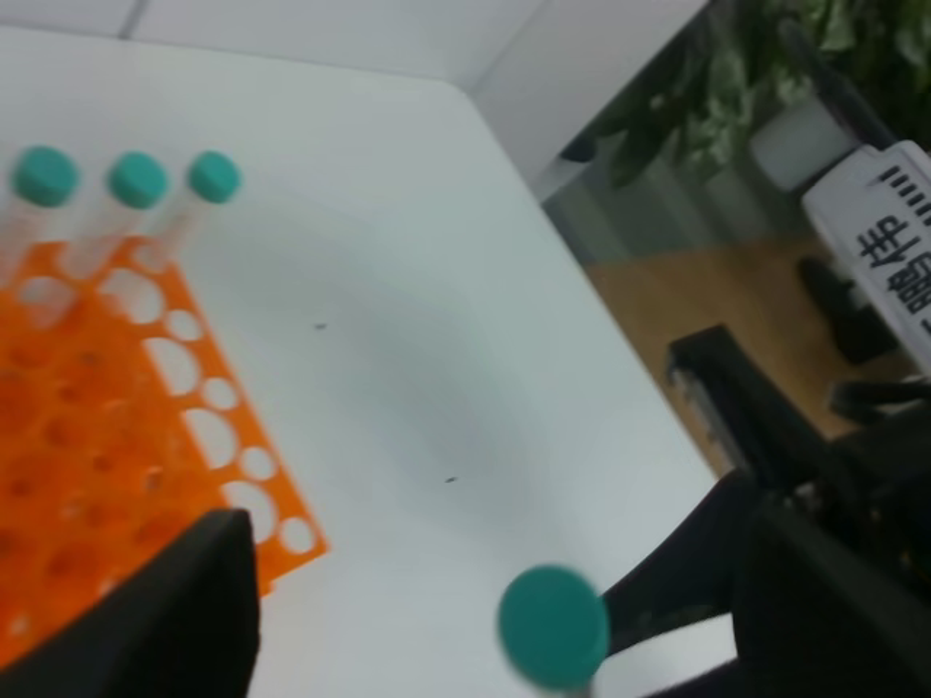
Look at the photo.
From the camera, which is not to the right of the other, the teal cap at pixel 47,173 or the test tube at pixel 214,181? the teal cap
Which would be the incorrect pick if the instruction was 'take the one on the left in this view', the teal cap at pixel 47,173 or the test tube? the test tube
